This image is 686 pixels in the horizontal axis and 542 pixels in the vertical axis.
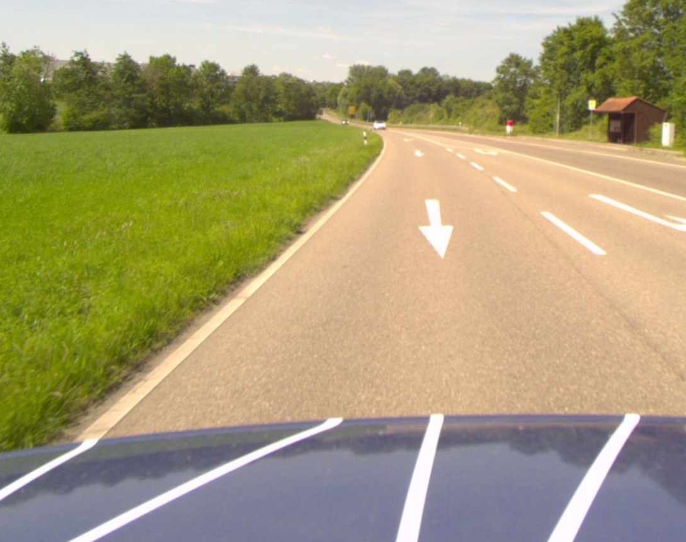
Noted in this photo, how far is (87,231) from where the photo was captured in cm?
927

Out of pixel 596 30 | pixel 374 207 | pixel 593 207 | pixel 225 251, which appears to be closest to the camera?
pixel 225 251

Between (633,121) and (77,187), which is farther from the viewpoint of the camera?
(633,121)

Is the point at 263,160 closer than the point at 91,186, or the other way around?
the point at 91,186

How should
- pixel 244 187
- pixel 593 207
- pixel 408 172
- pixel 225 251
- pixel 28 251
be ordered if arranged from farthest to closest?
pixel 408 172 > pixel 244 187 > pixel 593 207 > pixel 28 251 > pixel 225 251

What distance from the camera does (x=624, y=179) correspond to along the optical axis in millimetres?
14370

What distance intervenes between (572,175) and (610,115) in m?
25.4

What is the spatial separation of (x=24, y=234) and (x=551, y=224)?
7.65 metres

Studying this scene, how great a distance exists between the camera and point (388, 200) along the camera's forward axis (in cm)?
1249

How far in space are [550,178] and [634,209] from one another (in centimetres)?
563

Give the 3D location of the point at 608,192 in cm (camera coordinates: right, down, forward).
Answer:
(594, -163, 1204)

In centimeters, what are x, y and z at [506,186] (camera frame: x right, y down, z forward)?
(407, -200, 1374)

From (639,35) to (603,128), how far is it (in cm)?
759

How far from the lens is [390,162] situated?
23.0m

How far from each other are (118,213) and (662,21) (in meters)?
36.7

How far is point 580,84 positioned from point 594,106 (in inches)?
337

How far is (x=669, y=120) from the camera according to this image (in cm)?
3062

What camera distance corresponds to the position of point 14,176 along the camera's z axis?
15.6 m

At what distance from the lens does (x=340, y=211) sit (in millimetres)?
11224

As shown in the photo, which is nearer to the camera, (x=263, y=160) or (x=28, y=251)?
(x=28, y=251)

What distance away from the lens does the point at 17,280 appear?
20.7 ft

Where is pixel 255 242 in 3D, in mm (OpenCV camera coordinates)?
(-1013, -404, 7617)

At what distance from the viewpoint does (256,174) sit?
1722cm
